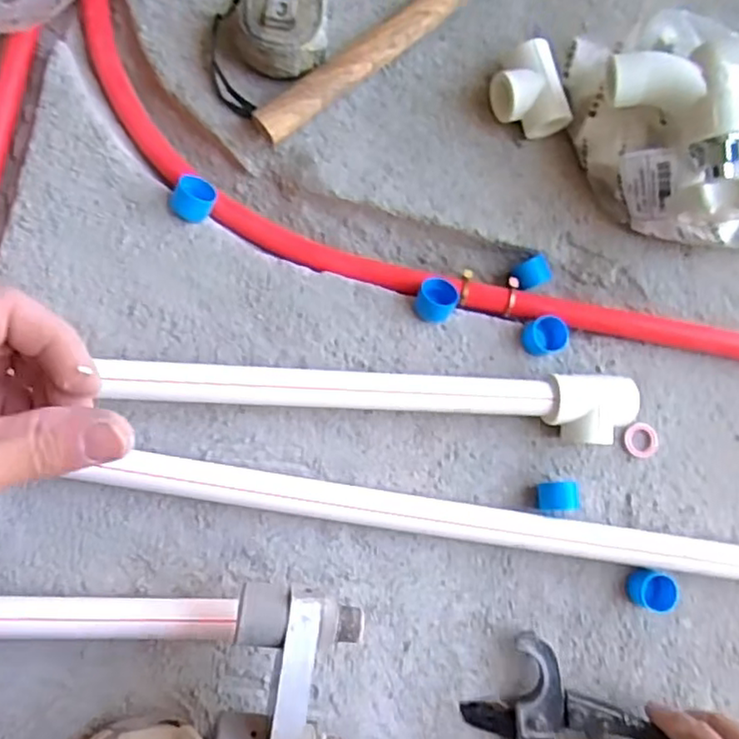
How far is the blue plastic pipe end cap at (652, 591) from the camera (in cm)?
47.6
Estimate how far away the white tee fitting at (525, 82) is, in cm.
49.4
